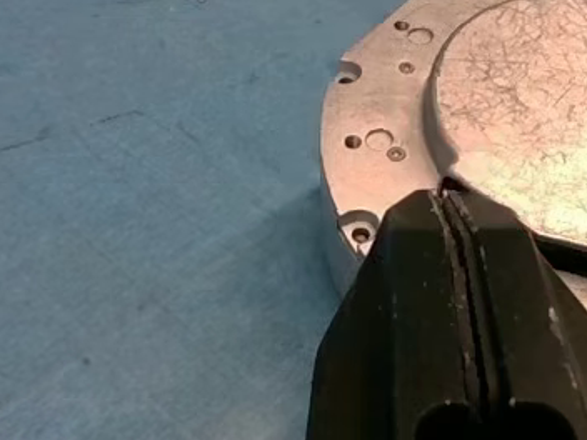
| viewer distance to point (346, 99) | 0.127 m. |
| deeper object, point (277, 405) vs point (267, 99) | Point (267, 99). |
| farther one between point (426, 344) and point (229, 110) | Point (229, 110). |
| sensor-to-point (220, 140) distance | 0.163 m. |
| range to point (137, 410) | 0.113 m. |
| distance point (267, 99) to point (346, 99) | 0.055 m. |
